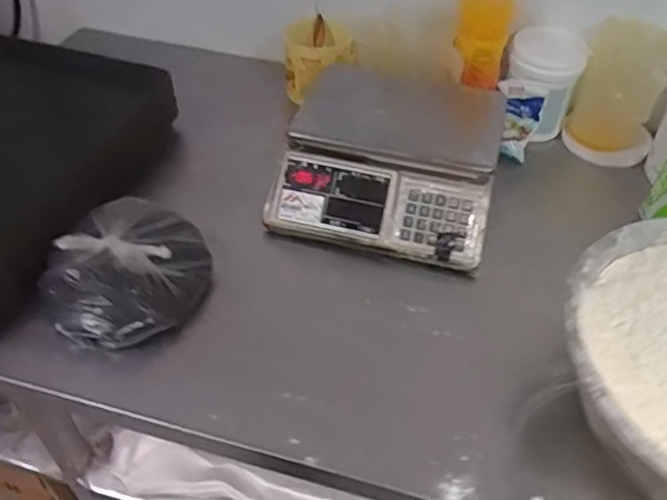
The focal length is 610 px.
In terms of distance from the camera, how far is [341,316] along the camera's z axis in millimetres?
836

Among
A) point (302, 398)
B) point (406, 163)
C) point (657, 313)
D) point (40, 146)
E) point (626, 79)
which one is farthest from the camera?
point (40, 146)

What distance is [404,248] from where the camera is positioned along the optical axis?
903 mm

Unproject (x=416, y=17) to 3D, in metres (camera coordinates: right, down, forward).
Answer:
(0.151, -0.420, 1.099)

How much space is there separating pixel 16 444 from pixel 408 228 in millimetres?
735

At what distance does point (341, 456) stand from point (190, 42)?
43.50 inches

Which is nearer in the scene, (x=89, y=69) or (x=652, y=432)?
(x=652, y=432)

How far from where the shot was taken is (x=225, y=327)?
82.3 cm

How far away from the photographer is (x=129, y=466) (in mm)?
967

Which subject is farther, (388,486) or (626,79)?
(626,79)

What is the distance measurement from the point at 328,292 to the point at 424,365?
0.574ft

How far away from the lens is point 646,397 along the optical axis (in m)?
0.59

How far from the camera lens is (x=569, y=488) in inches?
27.14

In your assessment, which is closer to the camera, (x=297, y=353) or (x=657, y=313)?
(x=657, y=313)

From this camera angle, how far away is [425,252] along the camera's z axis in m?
0.90

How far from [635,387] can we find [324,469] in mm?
344

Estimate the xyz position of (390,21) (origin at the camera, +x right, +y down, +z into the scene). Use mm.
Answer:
(105, -420, 1122)

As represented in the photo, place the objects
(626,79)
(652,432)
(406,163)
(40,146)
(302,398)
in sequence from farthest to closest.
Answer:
1. (40,146)
2. (626,79)
3. (406,163)
4. (302,398)
5. (652,432)

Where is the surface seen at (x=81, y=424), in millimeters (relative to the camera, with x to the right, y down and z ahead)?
(-429, 298, 1066)

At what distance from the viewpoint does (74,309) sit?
77.2cm

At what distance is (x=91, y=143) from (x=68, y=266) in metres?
0.50

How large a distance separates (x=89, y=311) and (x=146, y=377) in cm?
10.7

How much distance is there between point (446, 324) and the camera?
0.84 metres
